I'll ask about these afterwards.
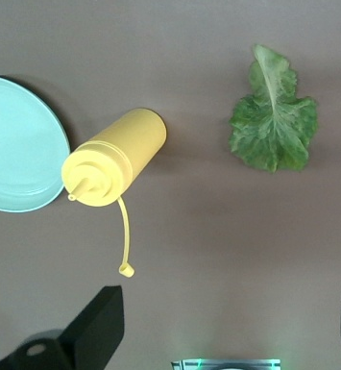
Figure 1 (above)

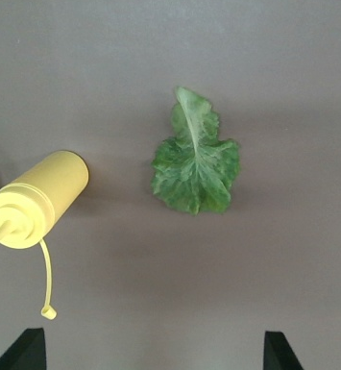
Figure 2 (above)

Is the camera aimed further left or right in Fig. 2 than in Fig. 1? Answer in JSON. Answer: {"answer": "right"}
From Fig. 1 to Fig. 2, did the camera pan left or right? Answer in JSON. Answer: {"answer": "right"}
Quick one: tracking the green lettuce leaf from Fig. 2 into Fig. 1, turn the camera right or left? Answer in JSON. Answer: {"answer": "right"}
